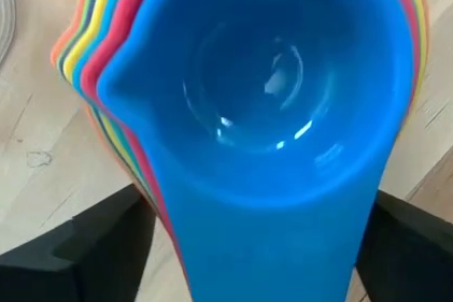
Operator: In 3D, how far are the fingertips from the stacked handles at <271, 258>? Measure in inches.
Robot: 1.3 in.
